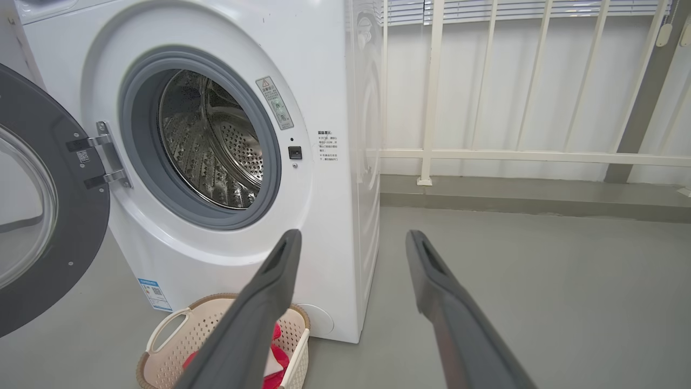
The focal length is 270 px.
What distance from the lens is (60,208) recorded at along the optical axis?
45.0 cm

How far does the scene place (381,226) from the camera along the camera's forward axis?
3.503ft

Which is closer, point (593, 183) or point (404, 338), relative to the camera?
point (404, 338)

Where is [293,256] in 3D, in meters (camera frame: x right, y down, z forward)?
(-0.017, 0.022, 0.092)

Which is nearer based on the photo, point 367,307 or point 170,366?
point 170,366

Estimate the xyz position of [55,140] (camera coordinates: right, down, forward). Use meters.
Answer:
(-0.495, -0.093, 0.438)

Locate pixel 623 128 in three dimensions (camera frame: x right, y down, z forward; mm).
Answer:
(1173, -269, 1037)

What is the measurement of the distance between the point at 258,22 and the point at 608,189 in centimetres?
155.0

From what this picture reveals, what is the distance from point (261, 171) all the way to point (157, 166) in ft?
1.05

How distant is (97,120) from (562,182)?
1.71 meters

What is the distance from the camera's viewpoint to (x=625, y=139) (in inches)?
41.67

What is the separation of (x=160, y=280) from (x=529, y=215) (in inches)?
53.29

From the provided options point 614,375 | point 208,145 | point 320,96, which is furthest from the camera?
point 208,145

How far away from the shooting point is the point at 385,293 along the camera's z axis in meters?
0.74

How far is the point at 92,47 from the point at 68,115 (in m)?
0.13

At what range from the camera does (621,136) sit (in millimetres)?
1056

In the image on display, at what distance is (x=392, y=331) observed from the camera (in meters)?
0.63

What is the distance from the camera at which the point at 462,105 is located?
3.897 ft

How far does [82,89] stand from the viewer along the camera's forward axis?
1.524 ft

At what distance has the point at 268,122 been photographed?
0.43m

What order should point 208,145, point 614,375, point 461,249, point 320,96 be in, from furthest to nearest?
point 461,249
point 208,145
point 614,375
point 320,96

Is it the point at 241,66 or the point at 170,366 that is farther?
the point at 170,366

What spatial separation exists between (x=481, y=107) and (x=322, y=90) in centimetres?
102.3
